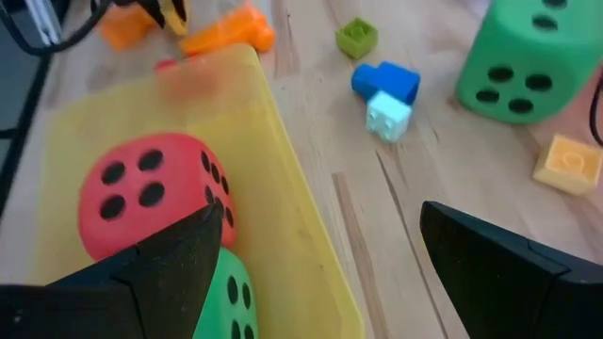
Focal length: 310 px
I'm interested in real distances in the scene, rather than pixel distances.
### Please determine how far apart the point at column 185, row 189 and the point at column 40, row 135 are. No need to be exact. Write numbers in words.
Twenty-eight centimetres.

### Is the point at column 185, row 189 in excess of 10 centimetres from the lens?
Yes.

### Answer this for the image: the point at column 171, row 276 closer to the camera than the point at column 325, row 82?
Yes.

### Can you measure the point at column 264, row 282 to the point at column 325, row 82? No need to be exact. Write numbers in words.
Twenty-one centimetres.

